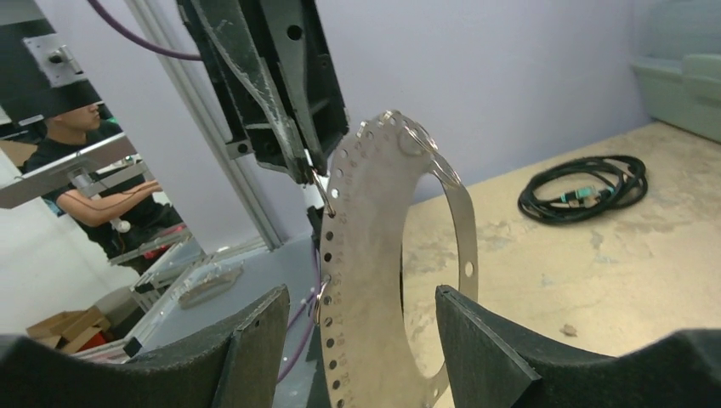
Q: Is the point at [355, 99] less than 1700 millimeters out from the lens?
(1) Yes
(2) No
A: 1
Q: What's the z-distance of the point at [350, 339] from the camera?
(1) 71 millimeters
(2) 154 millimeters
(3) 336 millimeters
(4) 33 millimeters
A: 2
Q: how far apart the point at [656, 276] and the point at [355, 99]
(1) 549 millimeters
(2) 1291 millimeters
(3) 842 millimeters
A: 1
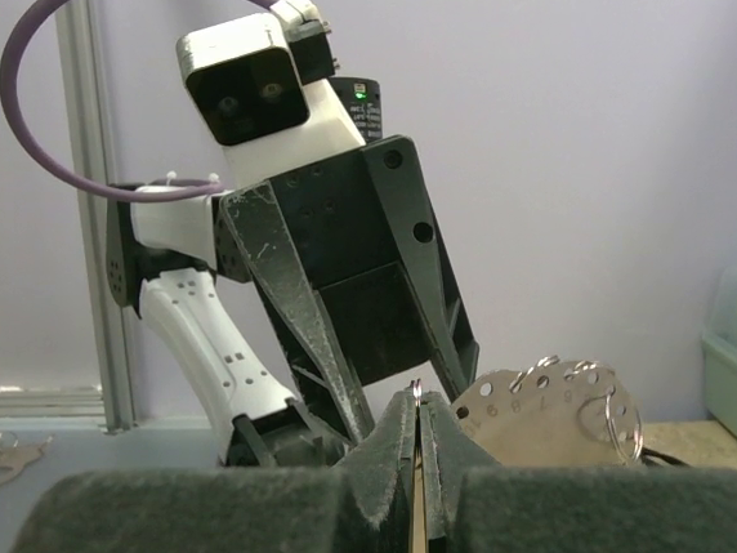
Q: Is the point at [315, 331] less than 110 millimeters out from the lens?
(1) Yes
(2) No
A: 2
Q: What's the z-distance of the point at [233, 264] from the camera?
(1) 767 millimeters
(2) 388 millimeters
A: 2
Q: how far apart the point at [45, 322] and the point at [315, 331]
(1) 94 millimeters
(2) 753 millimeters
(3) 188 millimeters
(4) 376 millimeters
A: 2
